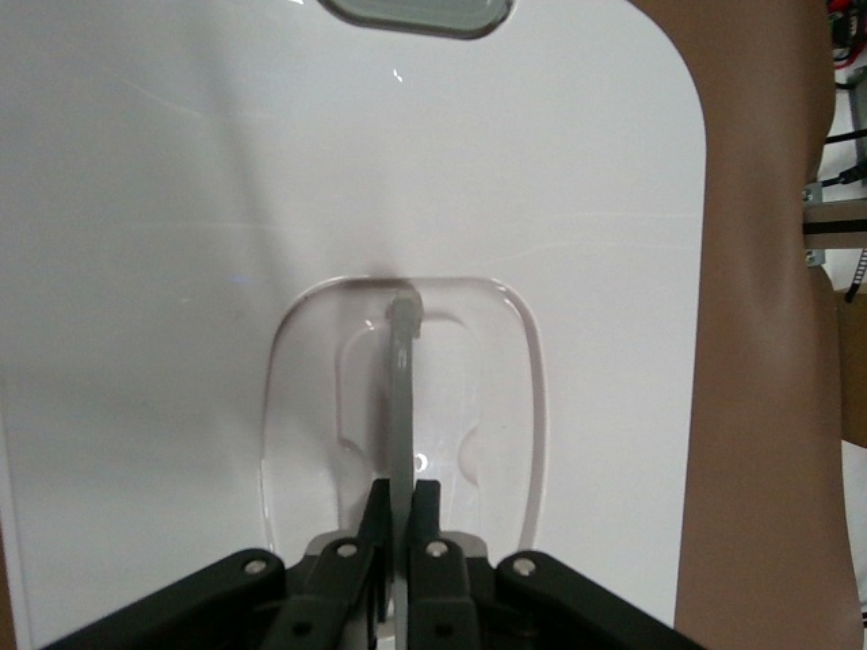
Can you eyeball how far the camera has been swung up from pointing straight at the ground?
18°

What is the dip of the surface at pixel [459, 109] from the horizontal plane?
0°

